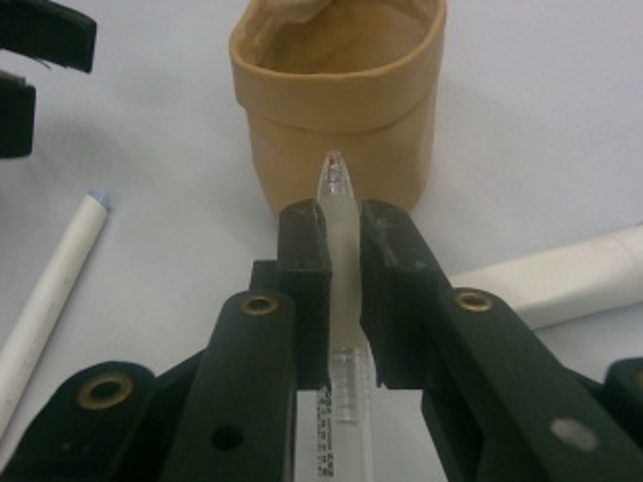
* **the white tube seen at (575,274) range from camera:** 5.5 in
* **depth to the pouch seen at (340,91):** 4.7 in
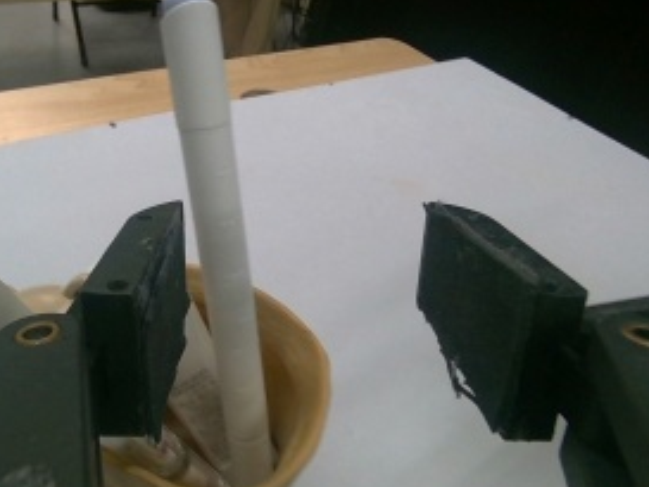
* **the tan cup seen at (288,388) range from camera:** 6.3 in
* **depth to the white pen seen at (217,222):** 4.0 in
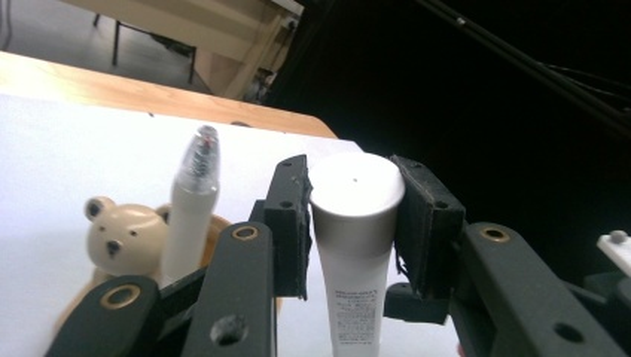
* **the tan bear-faced cup seen at (118,241) range from camera:** 4.2 in
* **depth to the point at (316,104):** 56.2 in
